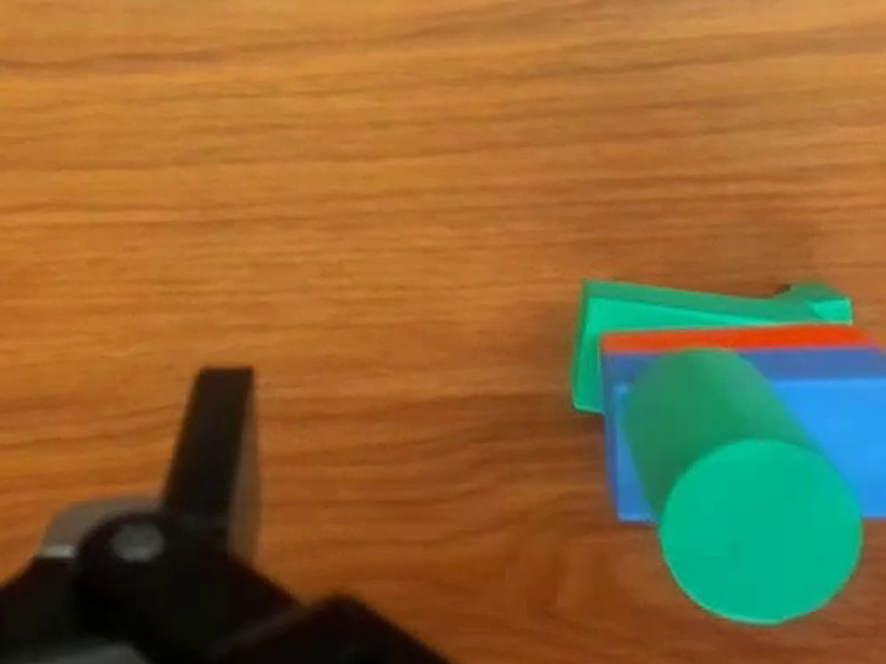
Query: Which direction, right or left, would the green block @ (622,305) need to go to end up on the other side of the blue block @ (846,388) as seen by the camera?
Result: right
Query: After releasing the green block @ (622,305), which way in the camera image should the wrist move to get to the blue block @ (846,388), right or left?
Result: right
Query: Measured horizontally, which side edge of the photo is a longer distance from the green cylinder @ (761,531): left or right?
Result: left
